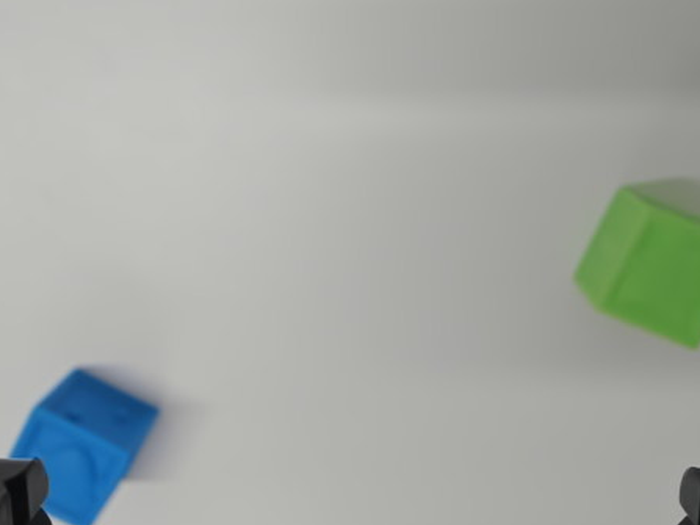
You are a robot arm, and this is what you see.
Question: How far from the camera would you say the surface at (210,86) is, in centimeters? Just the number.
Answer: 41.3

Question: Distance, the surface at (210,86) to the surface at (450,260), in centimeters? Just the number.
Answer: 15.5

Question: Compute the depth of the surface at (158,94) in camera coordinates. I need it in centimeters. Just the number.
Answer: 41.6

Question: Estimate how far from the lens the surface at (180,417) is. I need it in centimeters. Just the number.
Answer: 46.3

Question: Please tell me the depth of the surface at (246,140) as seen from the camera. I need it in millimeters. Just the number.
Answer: 418

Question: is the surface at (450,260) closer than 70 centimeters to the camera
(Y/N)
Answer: Y

